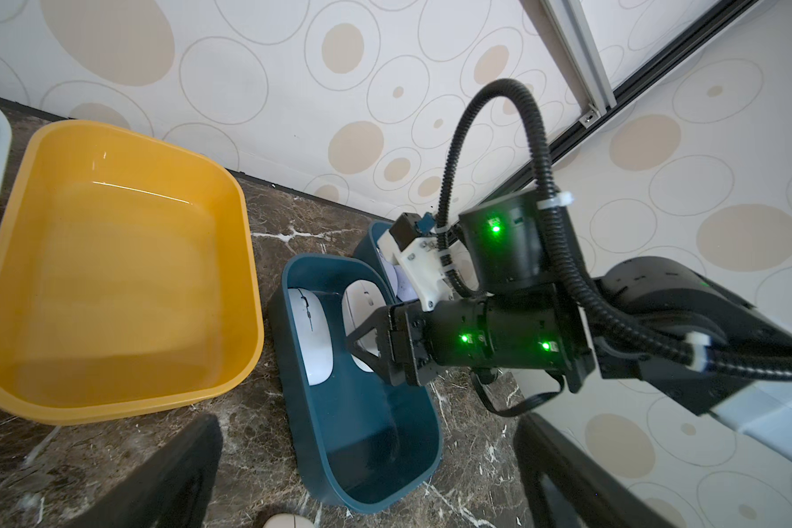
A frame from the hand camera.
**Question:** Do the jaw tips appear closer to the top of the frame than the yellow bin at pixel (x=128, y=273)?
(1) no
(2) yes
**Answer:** 1

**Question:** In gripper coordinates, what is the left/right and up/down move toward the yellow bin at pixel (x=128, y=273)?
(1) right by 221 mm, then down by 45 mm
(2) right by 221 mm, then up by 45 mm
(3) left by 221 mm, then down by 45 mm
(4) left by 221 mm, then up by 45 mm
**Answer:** 3

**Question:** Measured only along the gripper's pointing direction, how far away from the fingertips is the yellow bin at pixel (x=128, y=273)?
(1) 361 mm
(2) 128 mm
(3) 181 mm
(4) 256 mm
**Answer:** 3

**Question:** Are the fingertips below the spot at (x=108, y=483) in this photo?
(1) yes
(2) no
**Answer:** 2

